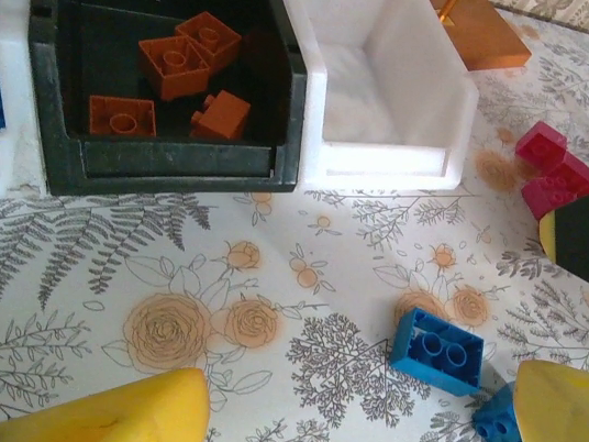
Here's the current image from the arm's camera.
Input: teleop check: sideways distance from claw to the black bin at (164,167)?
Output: left by 97 millimeters
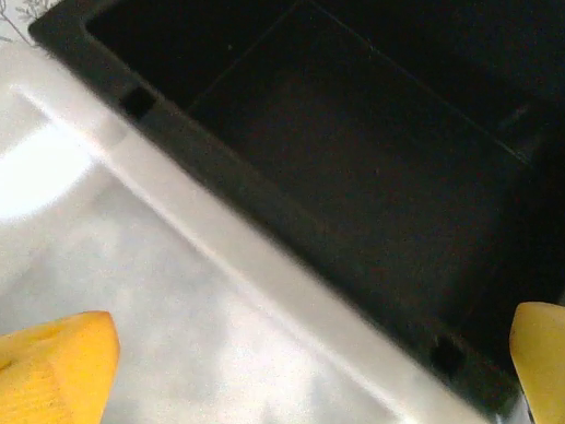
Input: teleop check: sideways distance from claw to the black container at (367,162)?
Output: right by 25 millimeters
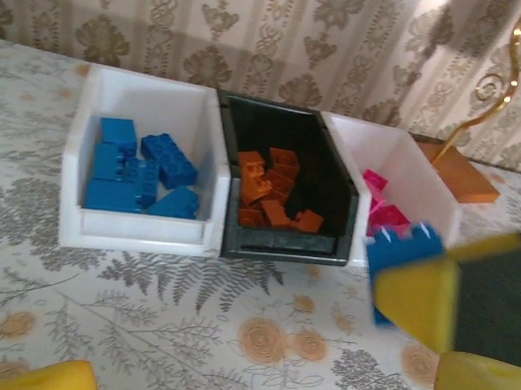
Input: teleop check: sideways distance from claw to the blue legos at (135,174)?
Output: left by 116 millimeters
